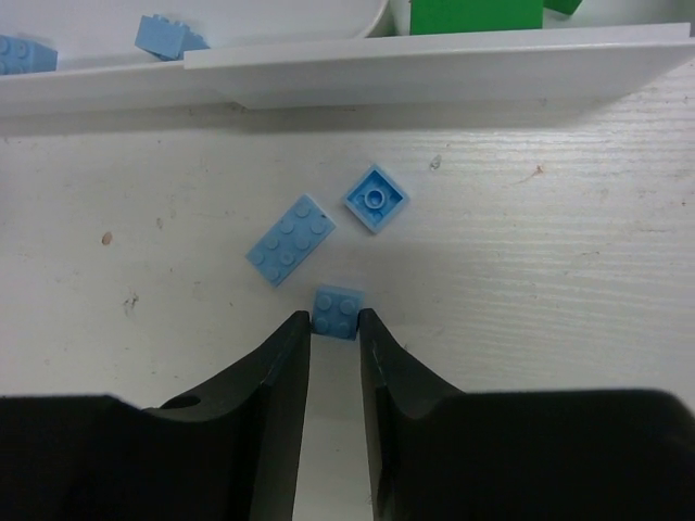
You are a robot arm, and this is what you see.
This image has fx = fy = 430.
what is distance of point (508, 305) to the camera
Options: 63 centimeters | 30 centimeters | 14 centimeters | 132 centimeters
14 centimeters
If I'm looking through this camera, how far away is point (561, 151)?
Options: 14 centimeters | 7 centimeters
14 centimeters
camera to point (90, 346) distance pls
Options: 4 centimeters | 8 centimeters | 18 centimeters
18 centimeters
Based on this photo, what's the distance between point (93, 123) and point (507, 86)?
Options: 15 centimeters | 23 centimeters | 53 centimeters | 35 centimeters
15 centimeters
